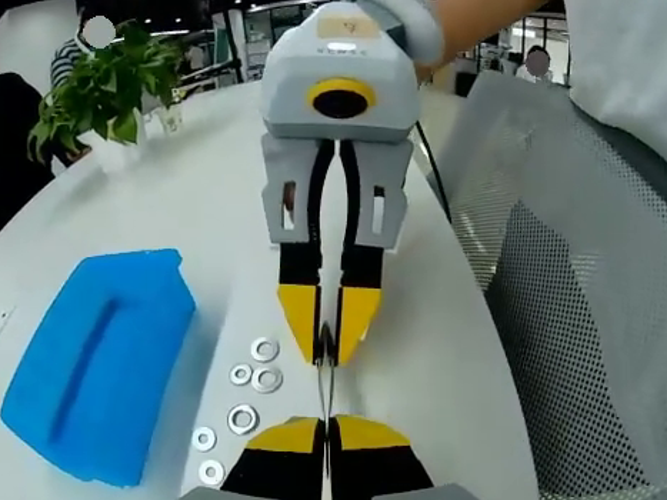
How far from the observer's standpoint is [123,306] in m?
0.225

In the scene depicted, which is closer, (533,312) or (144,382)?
(144,382)

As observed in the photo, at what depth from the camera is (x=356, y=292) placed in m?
0.155

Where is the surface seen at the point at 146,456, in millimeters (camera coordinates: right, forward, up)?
(-115, 125, -123)

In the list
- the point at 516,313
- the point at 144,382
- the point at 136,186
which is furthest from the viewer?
the point at 136,186

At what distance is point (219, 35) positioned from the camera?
1.433 m

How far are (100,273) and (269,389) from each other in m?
0.186

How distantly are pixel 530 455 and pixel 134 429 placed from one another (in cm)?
23.0

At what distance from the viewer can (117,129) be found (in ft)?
1.528

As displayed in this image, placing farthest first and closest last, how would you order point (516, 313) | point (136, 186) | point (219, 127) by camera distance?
point (219, 127) → point (136, 186) → point (516, 313)

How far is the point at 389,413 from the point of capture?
0.150 meters

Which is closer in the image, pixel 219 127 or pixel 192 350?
pixel 192 350

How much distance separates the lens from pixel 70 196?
515 mm

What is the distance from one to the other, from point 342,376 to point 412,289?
0.289 feet

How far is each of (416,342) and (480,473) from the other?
0.096m

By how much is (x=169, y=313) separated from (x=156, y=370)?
0.041 metres

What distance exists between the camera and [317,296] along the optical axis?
159 mm

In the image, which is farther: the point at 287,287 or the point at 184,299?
the point at 184,299

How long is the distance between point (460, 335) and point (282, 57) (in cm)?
19.0

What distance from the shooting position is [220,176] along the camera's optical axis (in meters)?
0.417

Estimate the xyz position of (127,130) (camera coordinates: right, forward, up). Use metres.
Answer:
(-0.415, 0.479, 0.258)

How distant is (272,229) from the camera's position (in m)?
0.159

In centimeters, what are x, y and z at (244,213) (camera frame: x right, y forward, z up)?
(-9.8, 32.5, 4.2)
